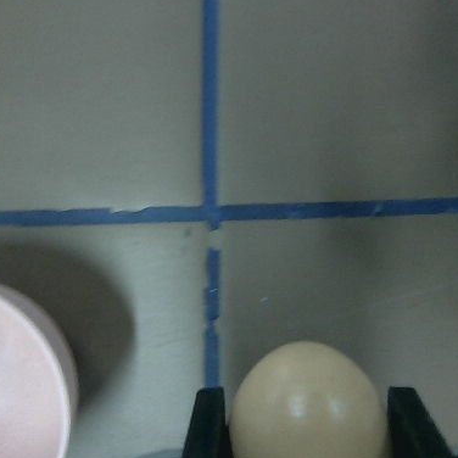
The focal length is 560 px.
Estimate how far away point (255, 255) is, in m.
0.358
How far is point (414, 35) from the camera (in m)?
0.346
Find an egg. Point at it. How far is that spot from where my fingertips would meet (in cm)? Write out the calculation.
Where the fingertips would meet: at (305, 424), depth ≈ 16.0 cm
Egg: at (308, 425), depth ≈ 14.4 cm
Ahead = object depth - fingertip depth = 14.4 - 16.0 = -1.6 cm
Right of the fingertips ≈ 0.0 cm
Down from the fingertips ≈ -0.5 cm
Total distance = √(ahead² + right² + down²) = √((-1.6)² + 0.0² + (-0.5)²) = 1.7 cm
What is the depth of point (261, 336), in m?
0.362
